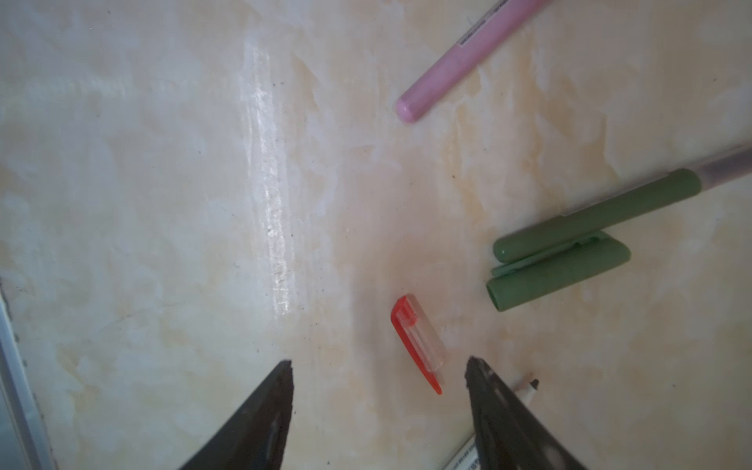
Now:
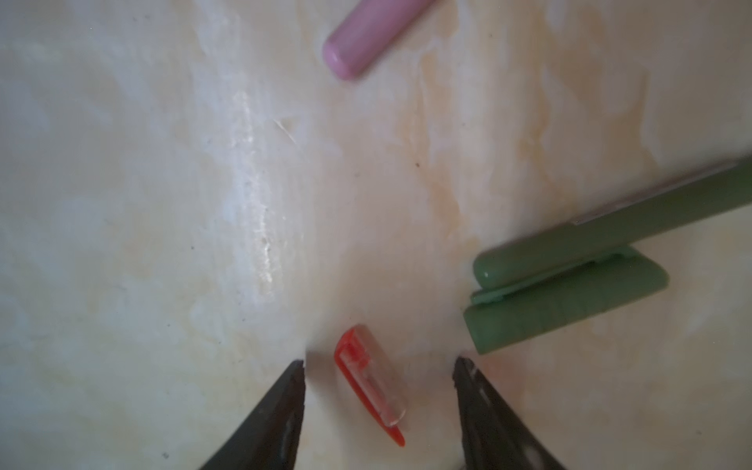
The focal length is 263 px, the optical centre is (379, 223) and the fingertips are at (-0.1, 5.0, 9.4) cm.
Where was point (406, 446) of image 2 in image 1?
[442, 395]
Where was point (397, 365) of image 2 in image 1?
[436, 326]
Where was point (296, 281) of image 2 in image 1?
[364, 261]
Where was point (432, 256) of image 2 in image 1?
[463, 241]
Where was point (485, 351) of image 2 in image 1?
[503, 309]
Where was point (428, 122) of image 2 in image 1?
[461, 148]
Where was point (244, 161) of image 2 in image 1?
[335, 174]
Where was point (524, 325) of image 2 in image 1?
[530, 289]
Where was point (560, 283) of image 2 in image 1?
[555, 258]
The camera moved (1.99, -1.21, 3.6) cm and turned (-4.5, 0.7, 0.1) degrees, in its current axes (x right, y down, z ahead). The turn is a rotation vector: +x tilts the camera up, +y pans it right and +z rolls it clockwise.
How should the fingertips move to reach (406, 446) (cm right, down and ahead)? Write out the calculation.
Match in image 1: (442, 395)
Lens distortion: small
Without the rotation = (442, 395) rotated by (4.5, -0.7, -0.1) degrees = (436, 366)
Disparity in y = 366 - 446 = -80 px
Pixels from centre = 366 - 223 = 143 px
Depth = (focal length · move down - pixels from centre · move ahead) / disparity = (263 · (-1.21) - 143 · 3.6) / (-80) = (-318.23 - 514.8) / (-80) = -833.03 / (-80) = 10.4 cm
Right of the camera ≈ 1.0 cm
Down from the camera ≈ 8.3 cm
Offset = (right, down, depth) - fingertips = (1.0, 8.3, 10.4) - (-0.1, 5.0, 9.4) = (1.1, 3.3, 1.0) cm
If I closed now, would that point be between the fingertips? no
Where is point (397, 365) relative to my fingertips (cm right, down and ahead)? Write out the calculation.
Match in image 1: (436, 326)
Lens distortion: small
Without the rotation = (436, 326) rotated by (4.5, -0.7, -0.1) degrees = (431, 303)
Disparity in y = 303 - 365 = -62 px
Pixels from centre = 303 - 223 = 80 px
Depth = (focal length · move down - pixels from centre · move ahead) / disparity = (263 · (-1.21) - 80 · 3.6) / (-62) = (-318.23 - 288) / (-62) = -606.23 / (-62) = 9.8 cm
Right of the camera ≈ 0.7 cm
Down from the camera ≈ 5.0 cm
Offset = (right, down, depth) - fingertips = (0.7, 5.0, 9.8) - (-0.1, 5.0, 9.4) = (0.8, 0.0, 0.4) cm
If I closed now, would that point be between the fingertips? yes
